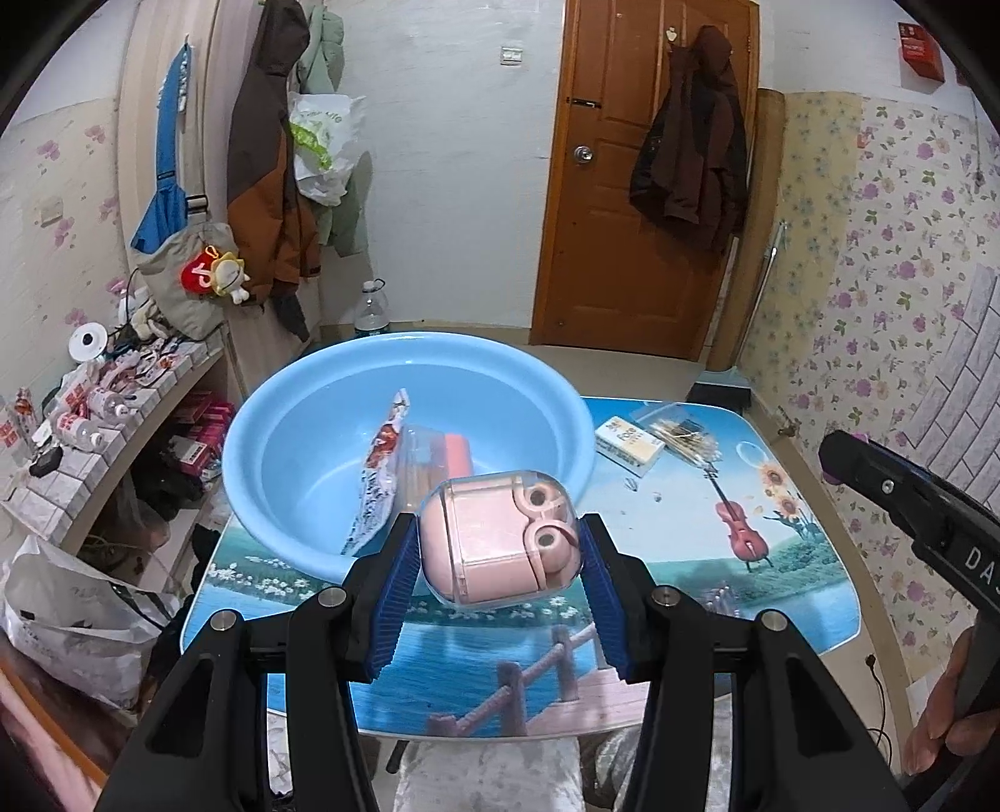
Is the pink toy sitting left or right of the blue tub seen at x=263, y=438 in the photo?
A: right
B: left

A

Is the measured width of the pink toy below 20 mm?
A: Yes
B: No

B

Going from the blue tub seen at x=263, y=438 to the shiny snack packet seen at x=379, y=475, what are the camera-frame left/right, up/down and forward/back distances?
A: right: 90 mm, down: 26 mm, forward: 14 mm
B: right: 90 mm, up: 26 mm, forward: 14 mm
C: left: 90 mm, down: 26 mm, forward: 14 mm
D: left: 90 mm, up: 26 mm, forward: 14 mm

A

